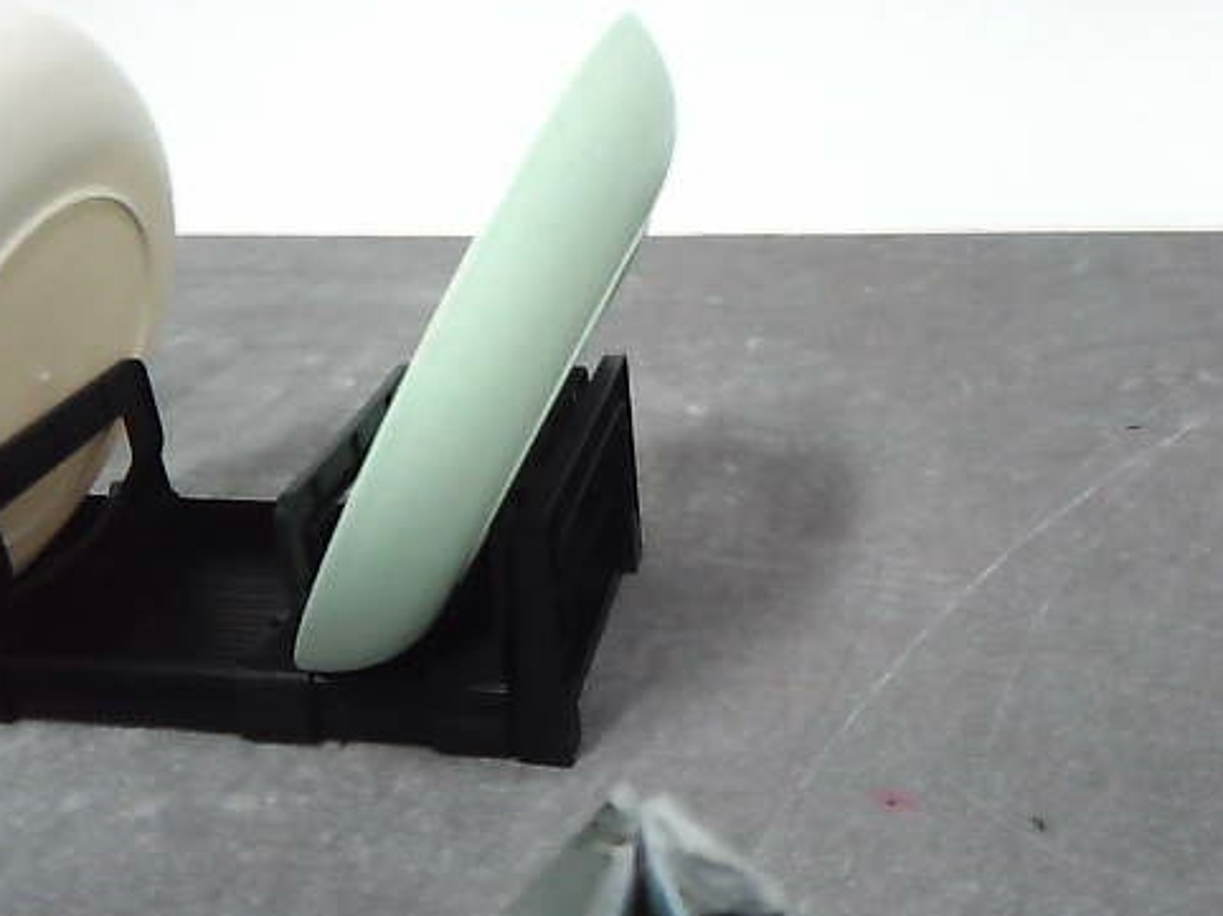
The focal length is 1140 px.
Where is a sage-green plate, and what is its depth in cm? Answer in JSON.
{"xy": [534, 280], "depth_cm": 24.0}
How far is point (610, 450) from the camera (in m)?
0.351
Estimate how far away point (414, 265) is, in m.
0.722
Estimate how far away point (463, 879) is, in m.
0.290
